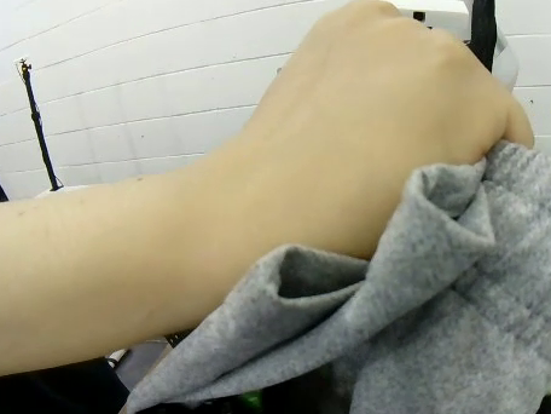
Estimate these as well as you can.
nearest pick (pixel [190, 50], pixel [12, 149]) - pixel [190, 50]
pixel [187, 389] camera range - 0.09 m
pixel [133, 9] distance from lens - 1.78 m
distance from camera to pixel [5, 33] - 2.06 m
